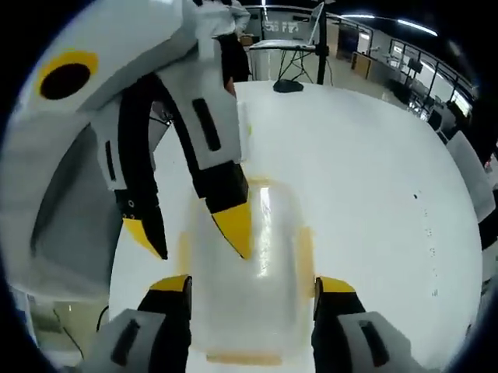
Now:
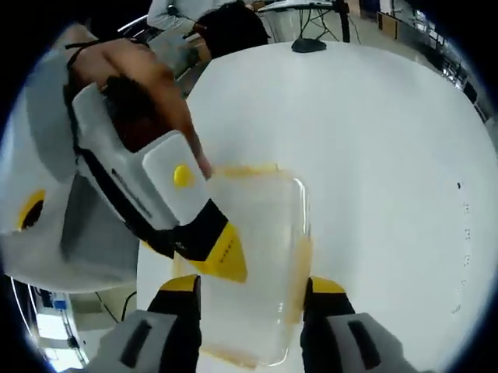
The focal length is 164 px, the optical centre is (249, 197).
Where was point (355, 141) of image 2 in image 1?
[329, 163]
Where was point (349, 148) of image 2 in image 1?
[325, 169]
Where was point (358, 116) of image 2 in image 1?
[331, 145]
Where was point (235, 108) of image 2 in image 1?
hidden
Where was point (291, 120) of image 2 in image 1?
[276, 146]
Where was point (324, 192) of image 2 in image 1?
[308, 202]
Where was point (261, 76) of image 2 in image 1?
[248, 107]
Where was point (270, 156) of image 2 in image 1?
[259, 174]
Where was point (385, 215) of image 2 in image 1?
[360, 218]
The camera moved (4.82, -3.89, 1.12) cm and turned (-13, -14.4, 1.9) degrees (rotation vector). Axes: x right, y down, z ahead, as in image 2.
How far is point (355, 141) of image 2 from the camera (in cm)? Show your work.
Same point in image 1: (329, 163)
Lens distortion: too large to triangulate
Estimated depth ≈ 18.8 cm
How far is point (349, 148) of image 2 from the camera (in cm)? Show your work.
Same point in image 1: (325, 169)
Lens distortion: too large to triangulate
Estimated depth ≈ 18.8 cm
